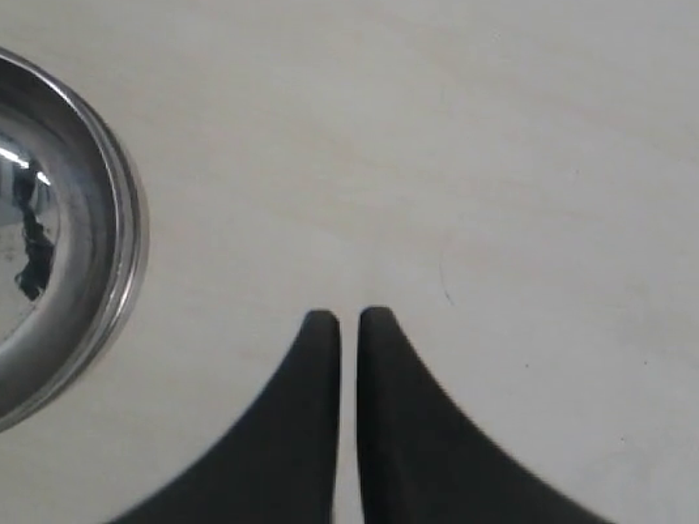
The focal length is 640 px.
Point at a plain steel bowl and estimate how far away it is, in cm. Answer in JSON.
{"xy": [42, 226], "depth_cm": 23.4}
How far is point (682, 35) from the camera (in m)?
0.332
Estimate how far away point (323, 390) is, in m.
0.086
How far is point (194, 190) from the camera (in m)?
0.300
